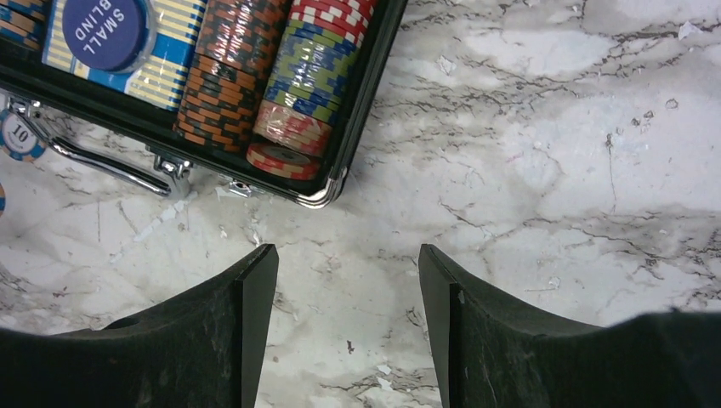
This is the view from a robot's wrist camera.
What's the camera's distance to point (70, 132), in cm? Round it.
25 centimeters

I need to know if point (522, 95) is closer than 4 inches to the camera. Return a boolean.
False

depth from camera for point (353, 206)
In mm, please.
228 millimeters

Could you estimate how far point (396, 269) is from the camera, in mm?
229 millimeters

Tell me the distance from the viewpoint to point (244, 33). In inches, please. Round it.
7 inches

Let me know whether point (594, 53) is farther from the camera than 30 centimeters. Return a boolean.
False

